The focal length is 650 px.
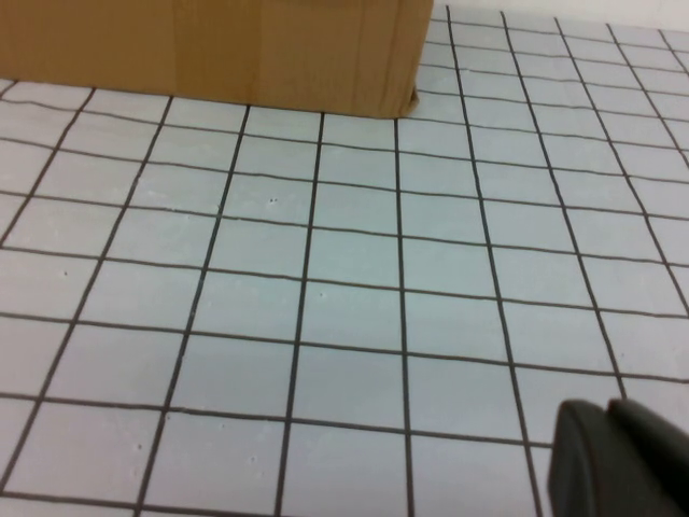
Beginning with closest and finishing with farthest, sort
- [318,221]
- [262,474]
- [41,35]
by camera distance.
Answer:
[262,474]
[318,221]
[41,35]

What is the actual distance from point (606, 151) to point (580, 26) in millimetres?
192

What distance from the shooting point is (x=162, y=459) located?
0.799ft

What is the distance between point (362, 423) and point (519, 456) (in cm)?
6.4

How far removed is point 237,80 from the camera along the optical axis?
1.329ft

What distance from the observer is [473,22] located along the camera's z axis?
21.60 inches

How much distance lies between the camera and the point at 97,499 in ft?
0.756

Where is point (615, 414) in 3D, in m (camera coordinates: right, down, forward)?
(0.045, 0.023, 0.108)

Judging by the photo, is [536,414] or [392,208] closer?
[536,414]

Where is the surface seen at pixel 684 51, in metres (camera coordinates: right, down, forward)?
(0.289, -0.188, 0.556)

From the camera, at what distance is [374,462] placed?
0.253 metres

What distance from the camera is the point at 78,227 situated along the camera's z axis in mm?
324

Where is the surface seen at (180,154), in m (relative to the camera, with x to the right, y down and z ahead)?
(-0.093, -0.068, 0.376)

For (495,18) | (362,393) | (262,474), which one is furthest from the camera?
(495,18)

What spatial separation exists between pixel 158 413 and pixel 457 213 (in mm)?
196

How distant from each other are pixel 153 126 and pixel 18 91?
0.288 ft

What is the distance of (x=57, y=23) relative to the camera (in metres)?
0.377

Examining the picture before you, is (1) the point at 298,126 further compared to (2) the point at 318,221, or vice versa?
(1) the point at 298,126

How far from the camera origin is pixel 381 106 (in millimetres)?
418

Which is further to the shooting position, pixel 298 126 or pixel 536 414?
pixel 298 126

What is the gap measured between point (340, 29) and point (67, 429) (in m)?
0.260

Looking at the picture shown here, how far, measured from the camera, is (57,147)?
1.204ft

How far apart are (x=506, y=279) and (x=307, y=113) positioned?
17.5cm
